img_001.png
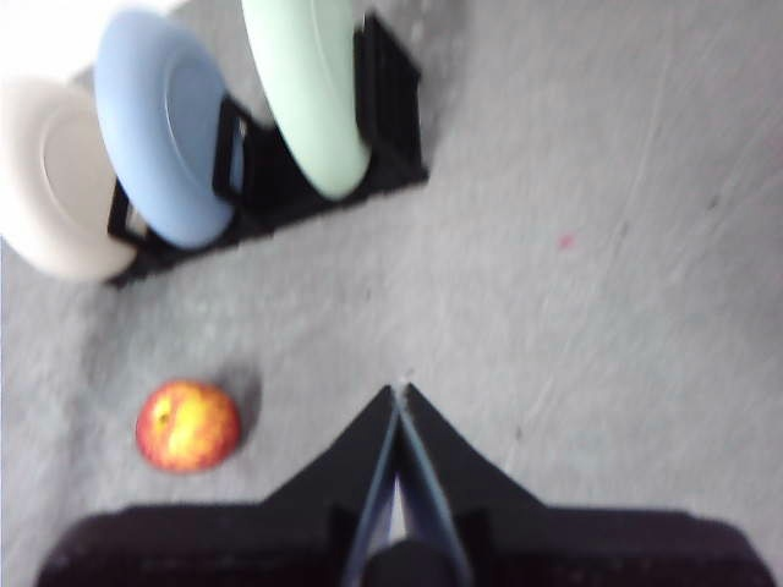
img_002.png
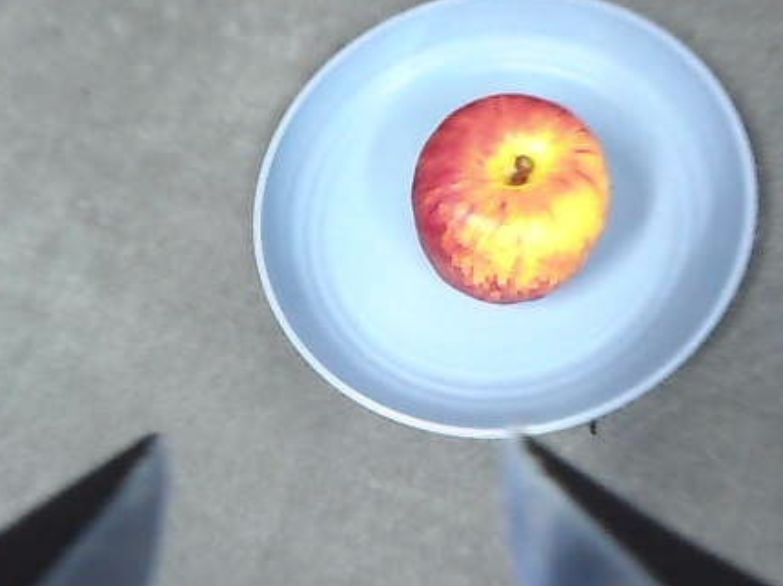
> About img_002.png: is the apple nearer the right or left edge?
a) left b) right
b) right
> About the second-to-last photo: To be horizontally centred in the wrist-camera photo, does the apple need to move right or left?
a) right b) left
a) right
